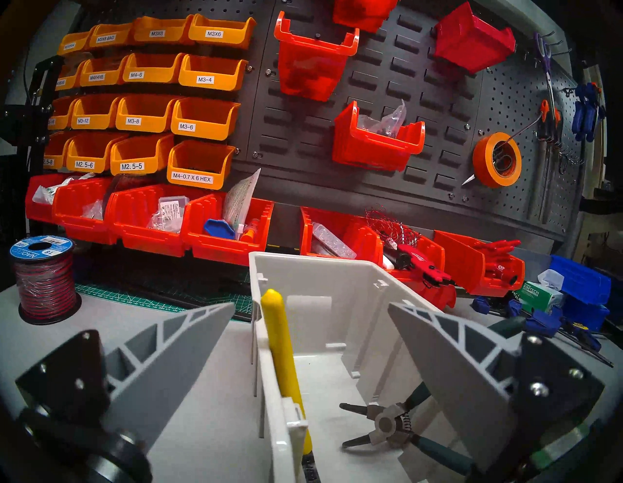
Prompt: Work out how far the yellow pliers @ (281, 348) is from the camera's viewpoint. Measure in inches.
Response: 4.3 in

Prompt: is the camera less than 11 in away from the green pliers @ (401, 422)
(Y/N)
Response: Y

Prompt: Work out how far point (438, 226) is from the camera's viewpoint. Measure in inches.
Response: 20.4 in

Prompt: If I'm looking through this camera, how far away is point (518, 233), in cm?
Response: 54.5 cm

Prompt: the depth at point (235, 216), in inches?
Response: 12.8 in

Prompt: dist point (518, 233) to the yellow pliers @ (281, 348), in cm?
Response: 71.0 cm

